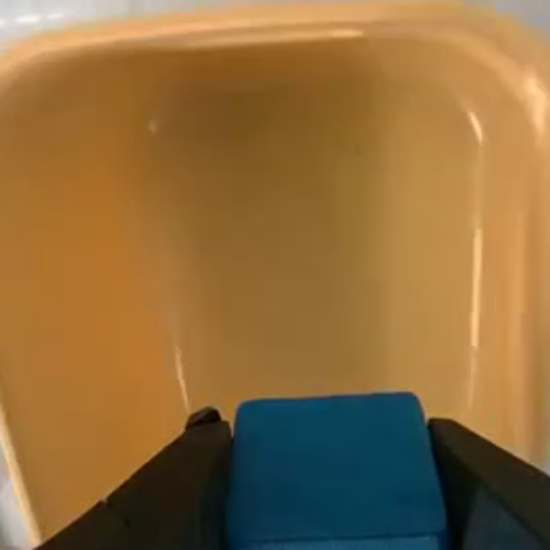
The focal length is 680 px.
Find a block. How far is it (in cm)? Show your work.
Location: (334, 505)
Edges: (230, 544), (444, 544)
Span in pixels = 444 - 230 = 214 px
Real span ≈ 2.8 cm
Depth = focal length × real span / span in pixels = 680 × 2.8 / 214 = 8.9 cm
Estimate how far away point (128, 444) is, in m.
0.176
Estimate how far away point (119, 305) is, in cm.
16.8
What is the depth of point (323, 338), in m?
0.181
